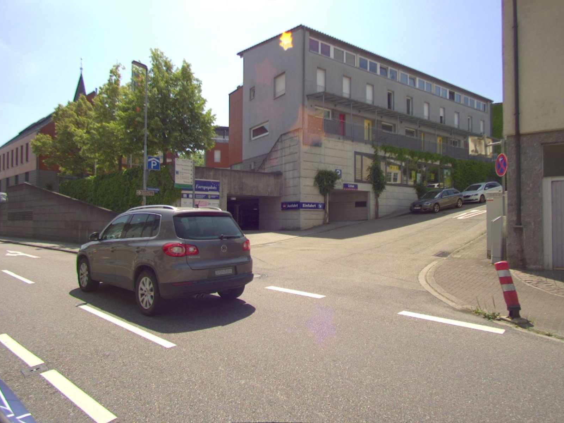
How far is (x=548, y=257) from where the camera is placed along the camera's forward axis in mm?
8361

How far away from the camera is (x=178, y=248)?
464 cm

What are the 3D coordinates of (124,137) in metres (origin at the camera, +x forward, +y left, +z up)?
(19.54, 8.81, 4.05)

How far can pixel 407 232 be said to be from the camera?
639 inches

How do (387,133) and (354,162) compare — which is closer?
(354,162)

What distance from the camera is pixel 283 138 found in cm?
2276

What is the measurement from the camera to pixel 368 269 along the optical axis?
943cm

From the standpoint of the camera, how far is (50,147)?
27061 millimetres

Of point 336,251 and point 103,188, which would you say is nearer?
point 336,251

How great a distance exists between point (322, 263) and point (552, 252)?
557 centimetres

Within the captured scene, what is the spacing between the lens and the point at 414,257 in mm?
10688

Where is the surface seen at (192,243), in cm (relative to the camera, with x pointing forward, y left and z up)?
(457, 117, -40)

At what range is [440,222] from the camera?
18786 mm

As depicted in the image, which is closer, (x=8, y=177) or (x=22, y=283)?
(x=22, y=283)

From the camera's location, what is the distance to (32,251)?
54.5 ft

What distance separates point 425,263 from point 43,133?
35.8 meters

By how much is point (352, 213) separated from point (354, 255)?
1573 centimetres

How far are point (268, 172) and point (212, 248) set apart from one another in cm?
1822

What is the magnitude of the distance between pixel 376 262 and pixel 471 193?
2065cm

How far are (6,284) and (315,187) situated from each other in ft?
54.9

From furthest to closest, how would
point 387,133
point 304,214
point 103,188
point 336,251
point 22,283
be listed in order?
1. point 387,133
2. point 103,188
3. point 304,214
4. point 336,251
5. point 22,283

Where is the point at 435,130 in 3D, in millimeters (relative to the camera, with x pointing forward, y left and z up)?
(32710, -14115, 7223)

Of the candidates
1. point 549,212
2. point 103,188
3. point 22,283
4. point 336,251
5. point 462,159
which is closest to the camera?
point 22,283
